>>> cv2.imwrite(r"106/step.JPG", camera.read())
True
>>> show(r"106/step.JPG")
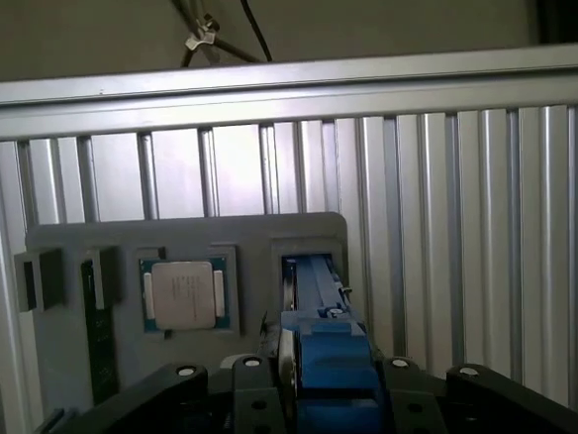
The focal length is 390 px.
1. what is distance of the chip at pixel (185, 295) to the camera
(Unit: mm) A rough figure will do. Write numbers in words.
Two hundred thirty-five millimetres
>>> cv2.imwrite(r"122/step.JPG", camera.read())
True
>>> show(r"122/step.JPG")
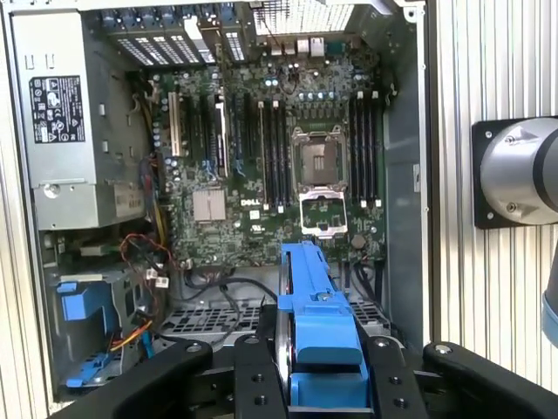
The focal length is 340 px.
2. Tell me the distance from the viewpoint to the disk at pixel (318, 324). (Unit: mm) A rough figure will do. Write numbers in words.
One hundred one millimetres
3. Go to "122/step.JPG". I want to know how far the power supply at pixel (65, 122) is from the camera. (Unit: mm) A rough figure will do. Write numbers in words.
Three hundred thirty-three millimetres
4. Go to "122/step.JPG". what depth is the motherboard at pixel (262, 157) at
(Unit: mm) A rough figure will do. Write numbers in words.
Four hundred seventy-six millimetres
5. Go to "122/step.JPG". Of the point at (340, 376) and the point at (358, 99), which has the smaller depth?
The point at (340, 376)
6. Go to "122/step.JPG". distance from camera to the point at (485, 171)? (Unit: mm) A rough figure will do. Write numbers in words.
Four hundred ninety-four millimetres
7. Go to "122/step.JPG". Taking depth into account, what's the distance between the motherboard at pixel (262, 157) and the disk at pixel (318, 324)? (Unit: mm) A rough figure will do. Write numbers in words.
Three hundred ninety-three millimetres
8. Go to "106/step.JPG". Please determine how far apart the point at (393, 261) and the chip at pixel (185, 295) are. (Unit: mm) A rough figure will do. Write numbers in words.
One hundred thirty-six millimetres
